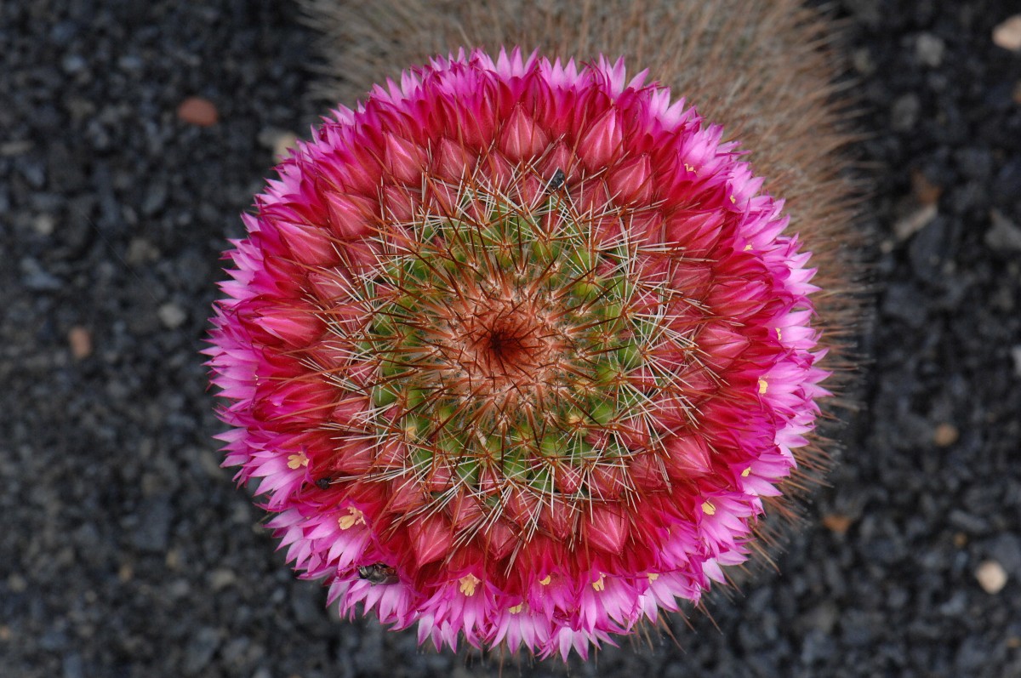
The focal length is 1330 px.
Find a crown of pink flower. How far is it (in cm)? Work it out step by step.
Position in the image: (514, 351)
Endpoints: (223, 387), (810, 316)
Size in pixels = sqrt((810 - 223)^2 + (387 - 316)^2) = 591 px
Physical size: about 10.0 cm
Distance = focal length * physical size / size in pixels = 1330 * 10.0 / 591 = 22.5 cm
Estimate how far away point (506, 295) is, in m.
0.218
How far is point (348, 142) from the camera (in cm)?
23.5
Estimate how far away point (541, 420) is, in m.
0.218
